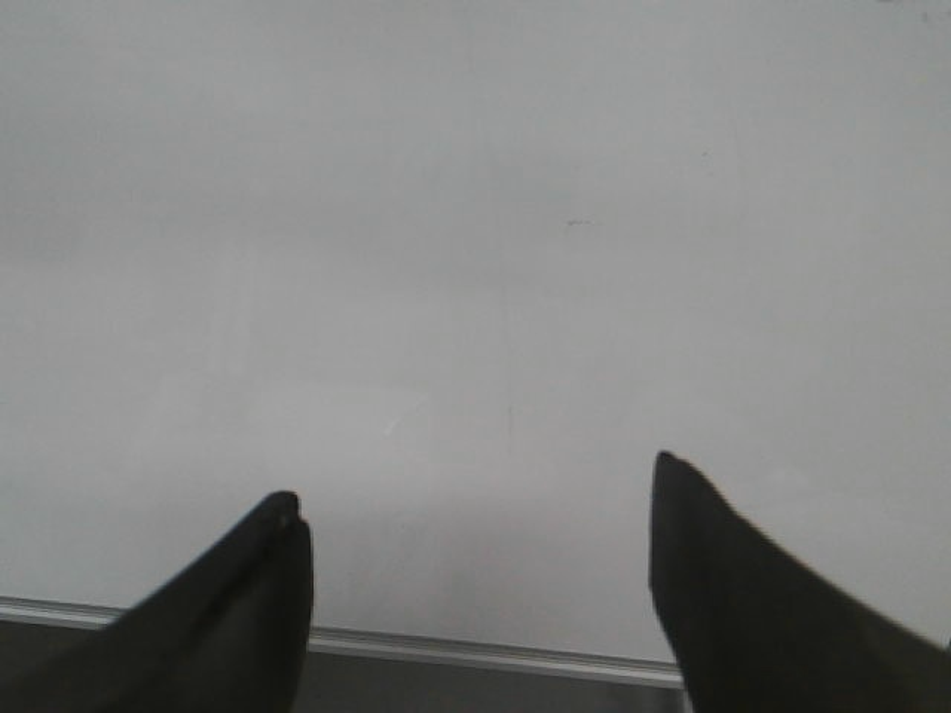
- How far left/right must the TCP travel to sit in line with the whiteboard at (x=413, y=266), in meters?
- 0.028 meters to the left
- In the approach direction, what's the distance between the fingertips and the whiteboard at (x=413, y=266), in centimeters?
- approximately 19.7 centimeters
